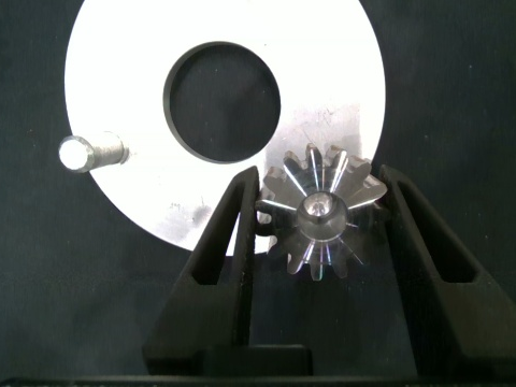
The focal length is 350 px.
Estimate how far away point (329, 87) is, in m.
0.142
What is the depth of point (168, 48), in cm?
14.3
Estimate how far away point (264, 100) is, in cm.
15.1
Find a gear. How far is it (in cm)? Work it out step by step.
Location: (321, 192)
Edge pixels: (303, 263), (338, 147)
Span in the image = √((338 - 303)² + (263 - 147)²) = 121 px
True span ≈ 3.9 cm
Distance from the camera = focal length × true span / span in the image = 350 × 3.9 / 121 = 11.3 cm
